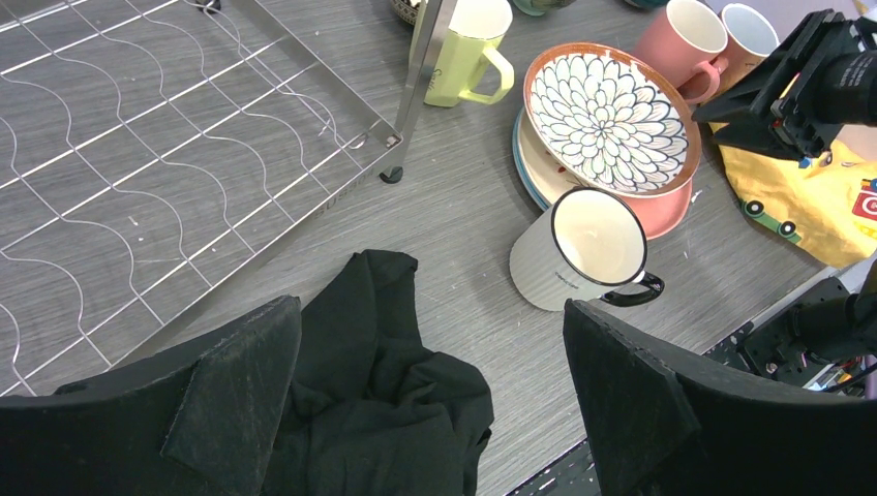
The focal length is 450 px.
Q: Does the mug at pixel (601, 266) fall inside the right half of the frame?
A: yes
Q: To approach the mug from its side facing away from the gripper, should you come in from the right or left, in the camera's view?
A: right
